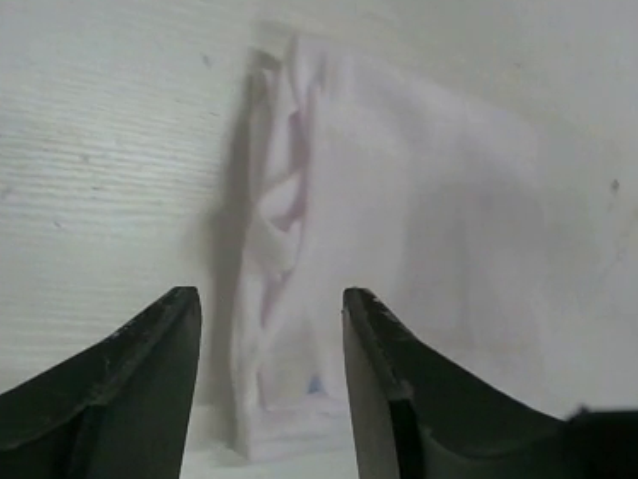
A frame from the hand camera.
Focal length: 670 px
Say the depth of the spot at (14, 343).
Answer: Close to 8.2 inches.
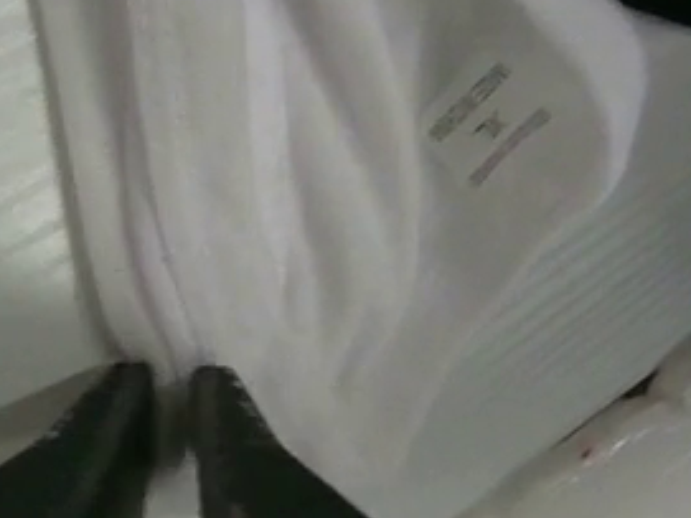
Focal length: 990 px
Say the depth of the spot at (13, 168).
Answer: Close to 5.3 inches.
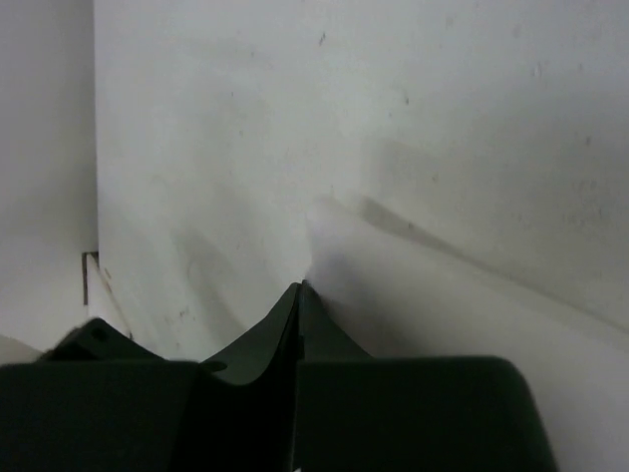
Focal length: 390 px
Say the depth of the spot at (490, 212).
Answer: Close to 4.6 inches.
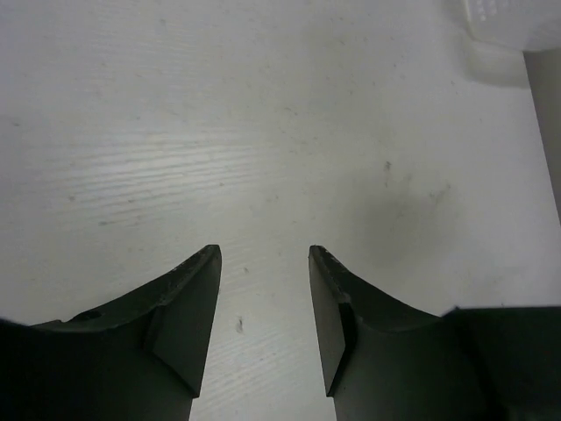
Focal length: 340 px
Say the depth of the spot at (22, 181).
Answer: Close to 6.6 inches.
